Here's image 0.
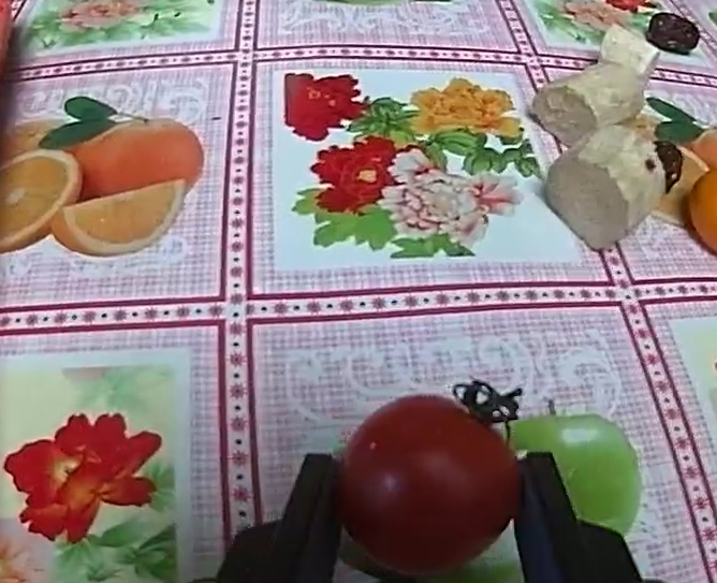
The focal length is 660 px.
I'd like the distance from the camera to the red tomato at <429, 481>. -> Its depth is about 0.102 meters.
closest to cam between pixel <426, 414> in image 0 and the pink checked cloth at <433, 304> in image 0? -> Pretty sure it's pixel <426, 414> in image 0.
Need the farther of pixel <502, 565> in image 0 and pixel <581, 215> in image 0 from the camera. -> That's pixel <581, 215> in image 0.
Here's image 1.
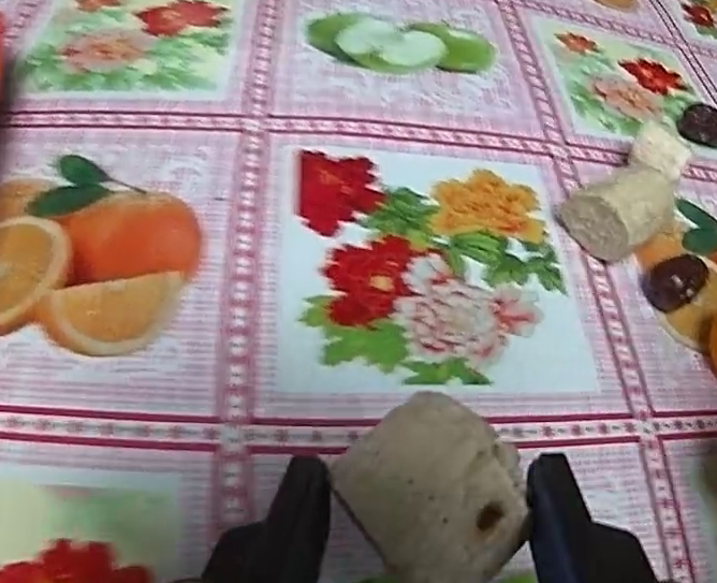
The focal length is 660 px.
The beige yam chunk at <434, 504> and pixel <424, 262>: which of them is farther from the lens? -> Pixel <424, 262> is deeper.
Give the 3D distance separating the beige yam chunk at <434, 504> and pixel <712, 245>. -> Just about 0.202 meters.
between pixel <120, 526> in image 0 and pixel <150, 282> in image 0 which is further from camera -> Pixel <150, 282> in image 0 is further.
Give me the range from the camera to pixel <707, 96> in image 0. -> Its depth is about 0.273 meters.
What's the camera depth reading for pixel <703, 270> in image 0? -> Approximately 0.209 meters.
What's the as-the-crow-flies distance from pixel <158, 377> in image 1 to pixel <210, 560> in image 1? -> I'd say 0.093 meters.
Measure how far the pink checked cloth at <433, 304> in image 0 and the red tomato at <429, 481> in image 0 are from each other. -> roughly 0.094 meters
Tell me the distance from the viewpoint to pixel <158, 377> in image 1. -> Somewhere near 0.175 meters.
